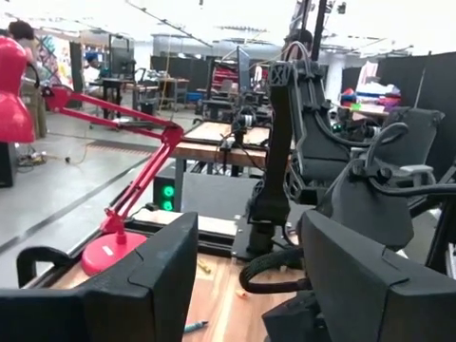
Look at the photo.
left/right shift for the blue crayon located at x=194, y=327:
left: 2 inches
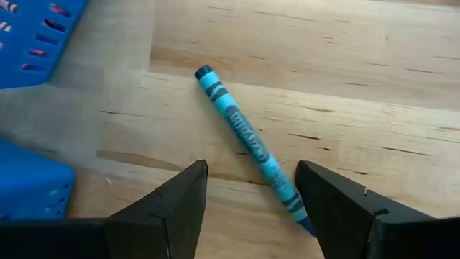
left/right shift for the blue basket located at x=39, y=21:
left: 3 inches
